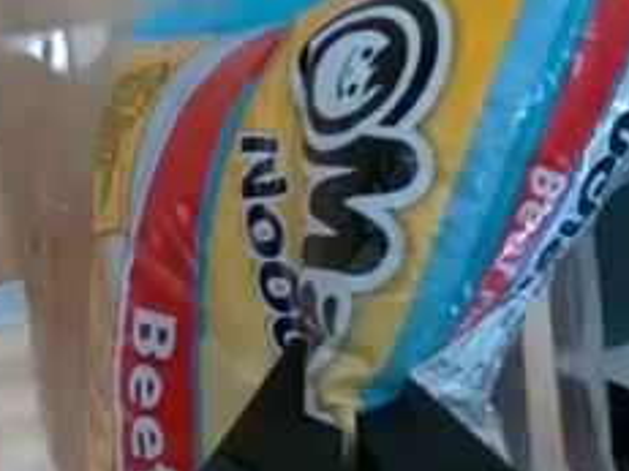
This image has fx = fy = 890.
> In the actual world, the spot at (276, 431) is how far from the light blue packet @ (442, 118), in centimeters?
3.5 centimeters
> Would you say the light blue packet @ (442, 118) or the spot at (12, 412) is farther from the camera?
the spot at (12, 412)
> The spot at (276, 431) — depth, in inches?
3.1 inches
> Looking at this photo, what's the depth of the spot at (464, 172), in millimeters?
88 millimeters
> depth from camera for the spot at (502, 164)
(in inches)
3.5 inches
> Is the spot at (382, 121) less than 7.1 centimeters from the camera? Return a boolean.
false
